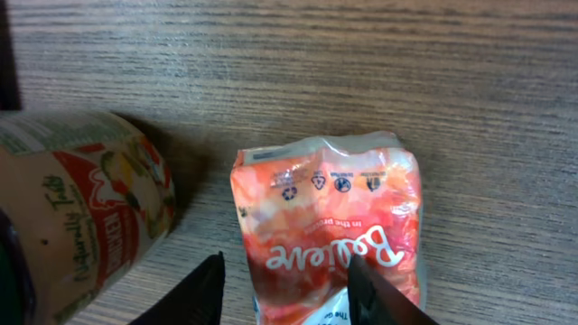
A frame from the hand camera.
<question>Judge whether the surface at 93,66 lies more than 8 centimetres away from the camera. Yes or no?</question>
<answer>yes</answer>
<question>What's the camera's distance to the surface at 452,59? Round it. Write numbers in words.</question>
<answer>nine centimetres</answer>
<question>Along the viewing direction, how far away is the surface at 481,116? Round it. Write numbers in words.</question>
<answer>nine centimetres</answer>
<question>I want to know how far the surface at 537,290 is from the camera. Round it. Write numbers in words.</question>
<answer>ten centimetres</answer>
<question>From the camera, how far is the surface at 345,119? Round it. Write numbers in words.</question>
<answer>ten centimetres</answer>
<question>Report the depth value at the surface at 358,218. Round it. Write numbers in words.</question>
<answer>nine centimetres</answer>
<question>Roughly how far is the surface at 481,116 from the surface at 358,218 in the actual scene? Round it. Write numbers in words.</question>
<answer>five centimetres</answer>
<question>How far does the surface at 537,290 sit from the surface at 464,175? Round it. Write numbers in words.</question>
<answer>five centimetres</answer>
